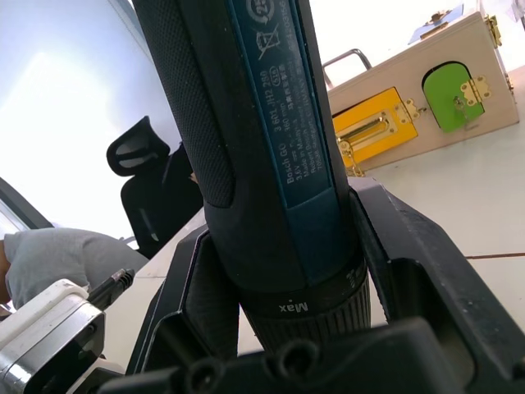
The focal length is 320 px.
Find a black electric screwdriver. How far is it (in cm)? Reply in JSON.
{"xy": [252, 115], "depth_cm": 5.8}
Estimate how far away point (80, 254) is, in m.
0.874
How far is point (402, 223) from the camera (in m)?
0.063
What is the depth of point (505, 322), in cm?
4.8
